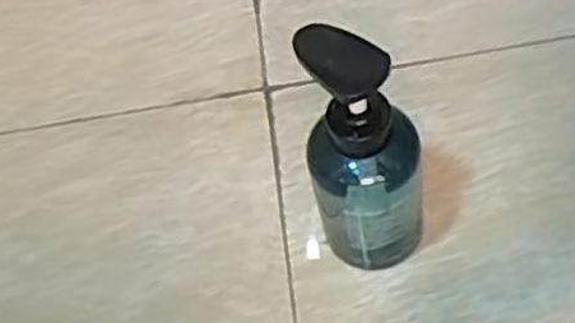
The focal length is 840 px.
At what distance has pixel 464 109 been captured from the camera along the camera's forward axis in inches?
22.94

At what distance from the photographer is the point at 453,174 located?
55.9 cm

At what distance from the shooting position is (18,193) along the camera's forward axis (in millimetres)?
599

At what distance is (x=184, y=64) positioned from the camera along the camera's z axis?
64.1 centimetres

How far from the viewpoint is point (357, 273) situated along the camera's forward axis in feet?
1.739

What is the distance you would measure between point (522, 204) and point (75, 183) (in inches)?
11.98

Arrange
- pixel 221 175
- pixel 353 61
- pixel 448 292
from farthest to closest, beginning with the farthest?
pixel 221 175
pixel 448 292
pixel 353 61

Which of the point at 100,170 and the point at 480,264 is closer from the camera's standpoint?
the point at 480,264

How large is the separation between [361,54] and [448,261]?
0.176 meters

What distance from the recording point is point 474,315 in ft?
1.660

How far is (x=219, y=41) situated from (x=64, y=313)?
230 mm

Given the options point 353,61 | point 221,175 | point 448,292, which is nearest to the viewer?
point 353,61

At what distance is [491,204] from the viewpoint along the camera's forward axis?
542mm

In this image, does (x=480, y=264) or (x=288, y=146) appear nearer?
(x=480, y=264)

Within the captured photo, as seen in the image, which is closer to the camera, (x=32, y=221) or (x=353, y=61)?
(x=353, y=61)

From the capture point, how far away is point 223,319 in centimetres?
53.1

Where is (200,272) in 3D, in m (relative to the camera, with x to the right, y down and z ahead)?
(-0.056, 0.072, 0.550)

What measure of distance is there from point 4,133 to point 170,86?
0.401 ft

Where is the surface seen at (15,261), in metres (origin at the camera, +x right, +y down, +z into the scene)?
(-0.178, 0.066, 0.573)

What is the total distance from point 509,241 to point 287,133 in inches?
6.75

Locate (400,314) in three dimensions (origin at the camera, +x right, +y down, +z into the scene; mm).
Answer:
(70, 95, 513)

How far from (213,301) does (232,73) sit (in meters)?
0.179

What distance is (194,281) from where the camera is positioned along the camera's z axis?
21.54 inches
